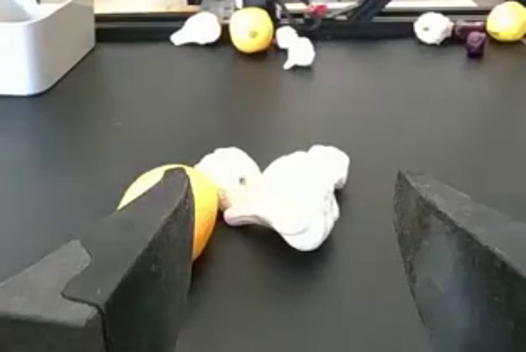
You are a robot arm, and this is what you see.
Quick check: how far is the round yellow fruit at (251, 27) from the lemon at (508, 24)?
=> 13.0 inches
Would you mind estimating how wide the round yellow fruit at (251, 27) is?
=> 2.1 inches
Which sits further from the lens, the round yellow fruit at (251, 27) or the white basket at (0, 53)?
=> the round yellow fruit
What is the distance between the camera and the lemon at (508, 24)?
=> 27.4 inches
